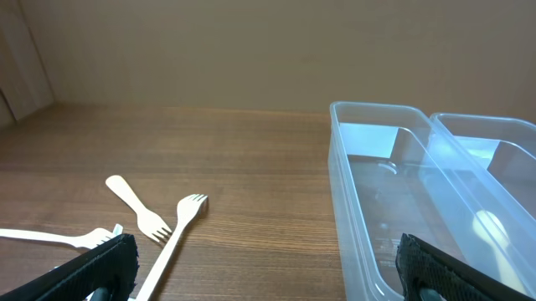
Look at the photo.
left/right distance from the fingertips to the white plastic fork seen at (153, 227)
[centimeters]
left 13.2 centimeters
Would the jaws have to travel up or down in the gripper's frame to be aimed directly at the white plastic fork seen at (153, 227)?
down
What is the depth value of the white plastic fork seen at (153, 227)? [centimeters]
~31.2 centimeters
